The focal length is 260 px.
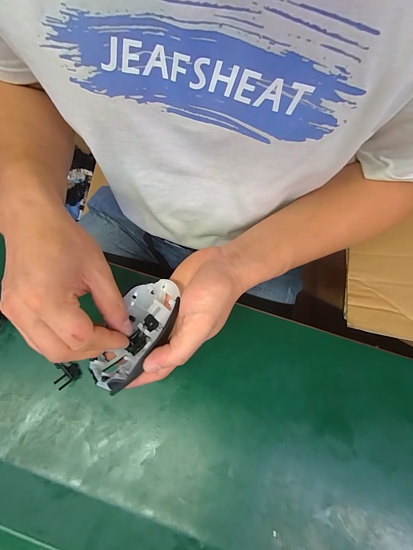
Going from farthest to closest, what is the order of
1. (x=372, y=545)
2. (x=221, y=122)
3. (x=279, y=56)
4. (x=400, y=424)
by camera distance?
(x=400, y=424) → (x=372, y=545) → (x=221, y=122) → (x=279, y=56)

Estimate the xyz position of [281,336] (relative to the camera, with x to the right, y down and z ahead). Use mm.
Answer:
(99, 80, 335)

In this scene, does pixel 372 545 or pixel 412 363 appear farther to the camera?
pixel 412 363

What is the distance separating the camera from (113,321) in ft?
0.78

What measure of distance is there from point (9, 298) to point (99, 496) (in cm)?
23.0

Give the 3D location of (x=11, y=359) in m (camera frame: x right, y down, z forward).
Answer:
(-0.241, 0.105, 0.314)

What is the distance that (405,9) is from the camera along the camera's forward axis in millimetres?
134

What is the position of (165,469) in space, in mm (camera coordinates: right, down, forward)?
(-45, 212, 279)

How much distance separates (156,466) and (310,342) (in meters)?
0.23

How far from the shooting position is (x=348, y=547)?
0.26 metres

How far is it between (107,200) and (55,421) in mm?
354

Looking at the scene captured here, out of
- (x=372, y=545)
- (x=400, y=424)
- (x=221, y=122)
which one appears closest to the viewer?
(x=221, y=122)

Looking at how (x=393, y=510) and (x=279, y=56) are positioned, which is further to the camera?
(x=393, y=510)

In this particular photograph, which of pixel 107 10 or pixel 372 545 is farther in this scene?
pixel 372 545

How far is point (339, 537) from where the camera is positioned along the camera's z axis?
0.857ft

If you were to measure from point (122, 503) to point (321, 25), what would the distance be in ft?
1.41

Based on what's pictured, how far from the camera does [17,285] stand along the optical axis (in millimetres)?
193

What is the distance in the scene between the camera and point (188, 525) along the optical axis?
0.26 meters

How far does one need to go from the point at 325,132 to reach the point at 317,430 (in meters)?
0.31

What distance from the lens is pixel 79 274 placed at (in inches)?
8.45

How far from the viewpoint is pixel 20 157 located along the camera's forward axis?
24.9 cm

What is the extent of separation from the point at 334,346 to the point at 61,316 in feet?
1.02

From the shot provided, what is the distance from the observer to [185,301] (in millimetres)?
232
